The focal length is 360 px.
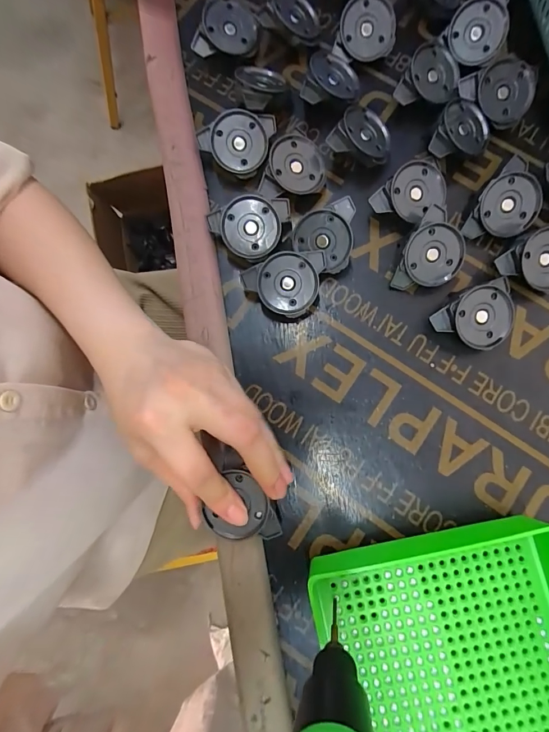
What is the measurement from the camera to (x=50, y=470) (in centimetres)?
25.7

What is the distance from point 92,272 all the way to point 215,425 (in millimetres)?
184

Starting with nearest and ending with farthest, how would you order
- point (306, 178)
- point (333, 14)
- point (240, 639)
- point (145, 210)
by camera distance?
1. point (240, 639)
2. point (306, 178)
3. point (333, 14)
4. point (145, 210)

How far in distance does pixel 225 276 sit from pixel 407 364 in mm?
151

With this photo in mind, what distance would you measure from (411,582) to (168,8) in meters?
0.498

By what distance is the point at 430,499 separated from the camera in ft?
0.805

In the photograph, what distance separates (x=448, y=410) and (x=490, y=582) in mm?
108

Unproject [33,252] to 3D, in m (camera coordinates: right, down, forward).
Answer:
(-0.186, -0.089, 0.291)

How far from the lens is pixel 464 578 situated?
8.88 inches

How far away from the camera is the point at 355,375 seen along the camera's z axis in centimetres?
26.0

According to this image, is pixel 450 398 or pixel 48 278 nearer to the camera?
pixel 450 398

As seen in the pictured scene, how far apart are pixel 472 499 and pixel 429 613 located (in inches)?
2.97

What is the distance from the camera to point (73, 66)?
128.5cm

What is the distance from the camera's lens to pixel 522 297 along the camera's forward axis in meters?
0.258

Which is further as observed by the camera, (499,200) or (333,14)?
(333,14)

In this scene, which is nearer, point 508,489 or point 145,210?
point 508,489

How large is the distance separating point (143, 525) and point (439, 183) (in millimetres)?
398

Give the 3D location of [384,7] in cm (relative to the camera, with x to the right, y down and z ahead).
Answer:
(8.6, -27.9, 26.5)

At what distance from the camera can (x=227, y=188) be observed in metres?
0.293

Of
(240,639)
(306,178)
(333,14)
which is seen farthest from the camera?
(333,14)

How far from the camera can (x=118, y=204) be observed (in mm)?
880

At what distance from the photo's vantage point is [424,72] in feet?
0.851

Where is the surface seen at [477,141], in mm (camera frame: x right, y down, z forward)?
(156, -171, 261)
